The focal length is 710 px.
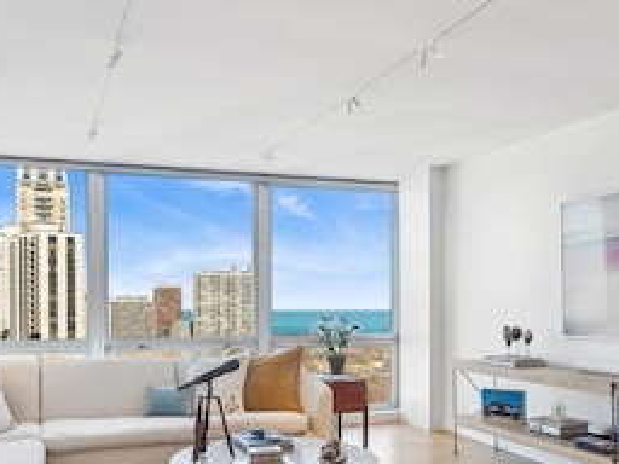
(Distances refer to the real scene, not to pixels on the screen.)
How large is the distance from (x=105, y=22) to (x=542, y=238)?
11.4 feet

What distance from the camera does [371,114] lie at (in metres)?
4.68

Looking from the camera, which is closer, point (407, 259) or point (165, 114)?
point (165, 114)

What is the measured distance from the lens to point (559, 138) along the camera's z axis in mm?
5150

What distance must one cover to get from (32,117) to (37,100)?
1.34 ft

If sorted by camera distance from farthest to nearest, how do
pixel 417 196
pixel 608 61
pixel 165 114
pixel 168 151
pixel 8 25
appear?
pixel 417 196
pixel 168 151
pixel 165 114
pixel 608 61
pixel 8 25

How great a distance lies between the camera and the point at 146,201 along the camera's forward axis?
6305 millimetres

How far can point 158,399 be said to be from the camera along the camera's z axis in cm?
482

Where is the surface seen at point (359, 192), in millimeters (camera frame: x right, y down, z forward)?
(474, -371, 7019)

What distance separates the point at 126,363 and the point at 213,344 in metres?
1.39

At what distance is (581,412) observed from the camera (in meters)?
4.76

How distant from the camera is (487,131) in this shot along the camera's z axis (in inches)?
204

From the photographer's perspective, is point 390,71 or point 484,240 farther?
point 484,240

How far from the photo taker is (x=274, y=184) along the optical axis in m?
6.70

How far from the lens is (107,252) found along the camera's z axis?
6.03 metres

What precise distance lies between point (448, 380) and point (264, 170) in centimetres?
253

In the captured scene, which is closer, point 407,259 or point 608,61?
point 608,61

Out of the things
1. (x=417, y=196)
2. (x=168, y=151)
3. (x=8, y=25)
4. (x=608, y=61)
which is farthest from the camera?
(x=417, y=196)

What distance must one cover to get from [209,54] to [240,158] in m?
2.43

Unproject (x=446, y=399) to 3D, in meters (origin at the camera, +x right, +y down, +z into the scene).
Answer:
(1.23, 1.54, 6.37)

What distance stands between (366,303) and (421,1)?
435 cm

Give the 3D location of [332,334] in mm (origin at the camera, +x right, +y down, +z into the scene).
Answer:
(196, 933, 6279)

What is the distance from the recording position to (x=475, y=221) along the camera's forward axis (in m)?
6.02
